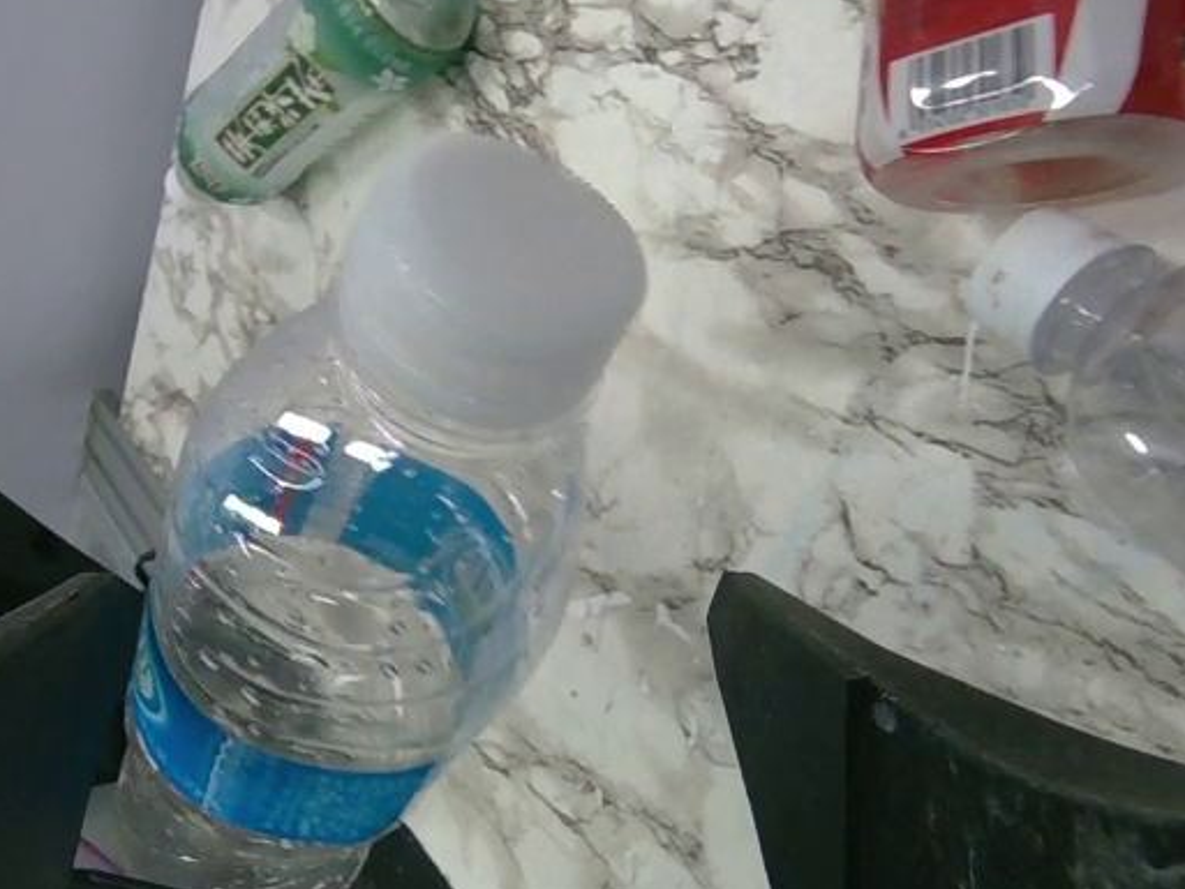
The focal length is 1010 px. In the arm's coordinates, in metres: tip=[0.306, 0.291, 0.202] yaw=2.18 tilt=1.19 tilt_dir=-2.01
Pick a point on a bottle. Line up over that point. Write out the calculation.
Bottle: pixel (366, 564)
Spot straight below the gripper: (411, 589)
Offset right in the picture ≈ 0.010 m (as if seen from straight overhead; perspective puts the point's pixel left of the landing spot)
Offset up in the picture ≈ 0.004 m
Picture right, in the arm's axes = (cos(yaw), sin(yaw)) = (cos(2.18), sin(2.18)) = (-0.572, 0.820)
Picture up, in the arm's axes = (-sin(yaw), cos(yaw)) = (-0.820, -0.572)
Move = offset right * picture right + offset up * picture up = 0.010 * (-0.572, 0.820) + 0.004 * (-0.820, -0.572) = (-0.009, 0.006) m
Goal = tip + move = (0.306, 0.291) + (-0.009, 0.006) = (0.297, 0.297) m
Length of the move = sqrt((-0.009)^2 + 0.006^2) = 0.011 m
Lined up already (within 0.02 m)? 0.011 < 0.02, so yes
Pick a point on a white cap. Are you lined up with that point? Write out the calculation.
White cap: pixel (1052, 241)
Spot straight below the gripper: (411, 589)
Offset right in the picture ≈ 0.038 m
Offset up in the picture ≈ 0.069 m
Picture right, in the arm's axes = (cos(yaw), sin(yaw)) = (cos(2.18), sin(2.18)) = (-0.572, 0.820)
Picture up, in the arm's axes = (-sin(yaw), cos(yaw)) = (-0.820, -0.572)
Move = offset right * picture right + offset up * picture up = 0.038 * (-0.572, 0.820) + 0.069 * (-0.820, -0.572) = (-0.078, -0.008) m
Goal = tip + move = (0.306, 0.291) + (-0.078, -0.008) = (0.228, 0.283) m
Length of the move = sqrt((-0.078)^2 + (-0.008)^2) = 0.078 m
Lined up (within 0.02 m)? 0.078 >= 0.02, so no
